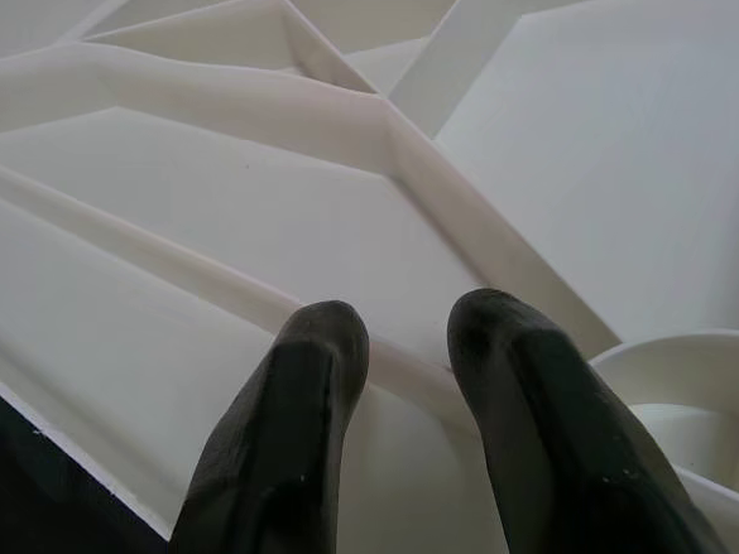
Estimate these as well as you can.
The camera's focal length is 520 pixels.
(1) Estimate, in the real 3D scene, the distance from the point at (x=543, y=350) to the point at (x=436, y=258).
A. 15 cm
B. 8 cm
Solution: B
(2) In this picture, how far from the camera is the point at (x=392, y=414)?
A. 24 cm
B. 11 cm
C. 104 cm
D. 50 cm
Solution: B
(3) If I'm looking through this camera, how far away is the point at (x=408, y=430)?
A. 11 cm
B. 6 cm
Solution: A
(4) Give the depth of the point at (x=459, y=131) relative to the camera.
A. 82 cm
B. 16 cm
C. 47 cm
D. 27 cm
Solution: B
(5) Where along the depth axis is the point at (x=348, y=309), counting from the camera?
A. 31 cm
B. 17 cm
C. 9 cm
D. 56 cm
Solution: C
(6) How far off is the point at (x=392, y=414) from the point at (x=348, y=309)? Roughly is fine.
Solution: 3 cm
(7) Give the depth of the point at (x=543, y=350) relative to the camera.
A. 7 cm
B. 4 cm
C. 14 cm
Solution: A
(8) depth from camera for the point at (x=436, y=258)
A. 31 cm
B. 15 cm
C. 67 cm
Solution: B
